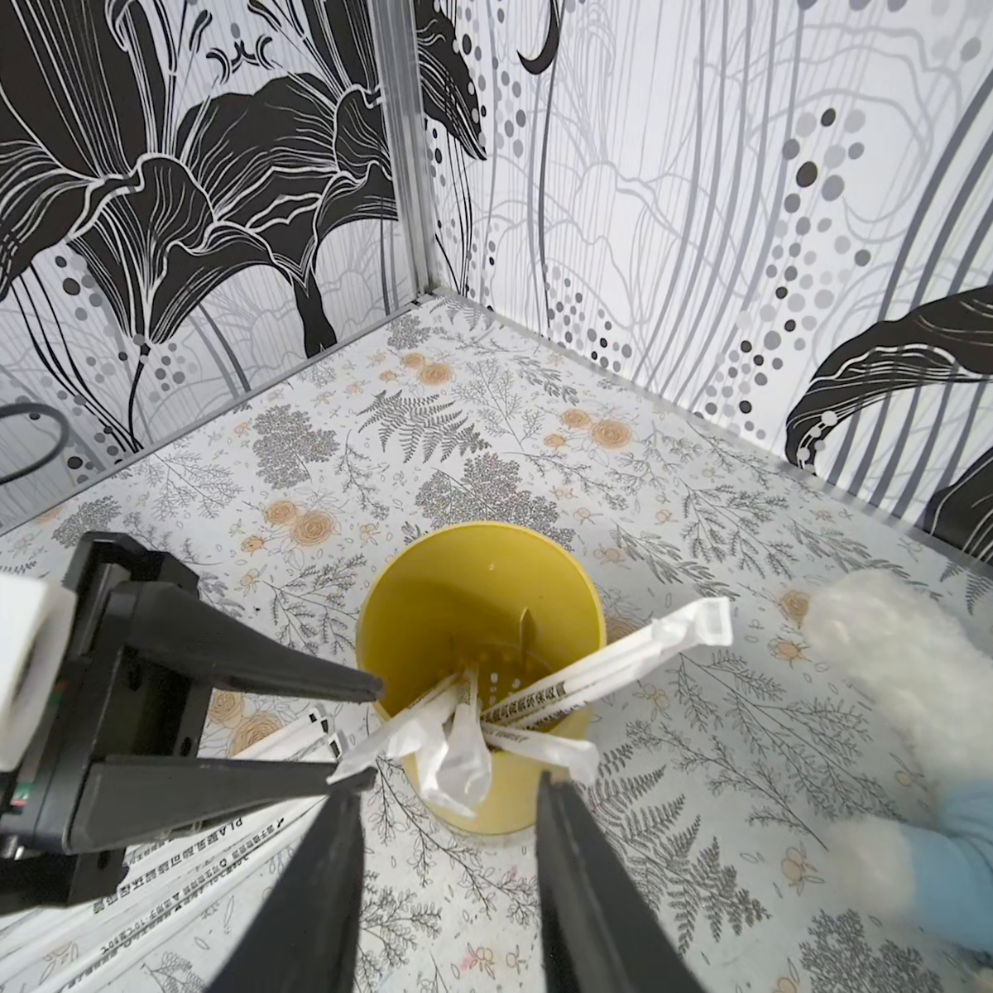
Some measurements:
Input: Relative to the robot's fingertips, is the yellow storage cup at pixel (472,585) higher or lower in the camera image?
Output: The yellow storage cup at pixel (472,585) is higher in the camera image.
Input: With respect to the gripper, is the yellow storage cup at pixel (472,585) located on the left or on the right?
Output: right
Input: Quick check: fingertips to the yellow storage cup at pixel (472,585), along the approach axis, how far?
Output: That'd be 8.1 in.
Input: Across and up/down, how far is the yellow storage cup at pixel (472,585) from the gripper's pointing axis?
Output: The gripper should go 0.4 in to the right and 3.9 in down.
